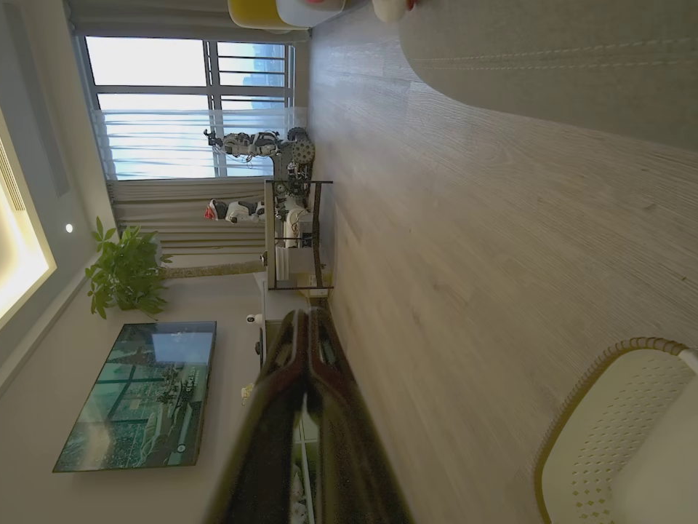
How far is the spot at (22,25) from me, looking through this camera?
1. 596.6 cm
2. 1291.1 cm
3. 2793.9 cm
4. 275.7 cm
4

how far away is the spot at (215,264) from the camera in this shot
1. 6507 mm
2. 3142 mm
2

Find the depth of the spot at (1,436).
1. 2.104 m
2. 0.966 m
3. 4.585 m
1

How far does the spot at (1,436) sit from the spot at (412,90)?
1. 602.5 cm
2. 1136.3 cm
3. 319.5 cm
3

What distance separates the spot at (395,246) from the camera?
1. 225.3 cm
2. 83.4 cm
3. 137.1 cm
3

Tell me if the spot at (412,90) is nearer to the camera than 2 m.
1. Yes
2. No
1

